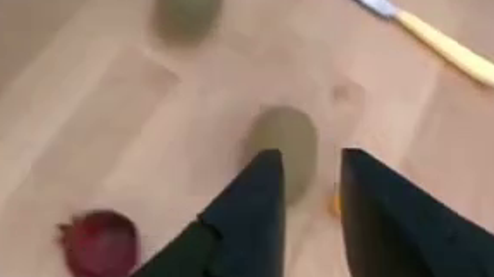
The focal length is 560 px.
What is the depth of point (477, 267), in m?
0.062
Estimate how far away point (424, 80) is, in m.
0.484
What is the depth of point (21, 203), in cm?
36.7
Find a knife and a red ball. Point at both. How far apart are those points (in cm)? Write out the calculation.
Knife: at (407, 16), depth ≈ 49.7 cm
Red ball: at (102, 246), depth ≈ 33.0 cm
Gap in the image plane ≈ 27.3 cm
Depth gap = 49.7 - 33.0 = 16.7 cm
Distance = √(gap in the image plane² + depth gap²) = √(27.3² + 16.7²) = 32.0 cm
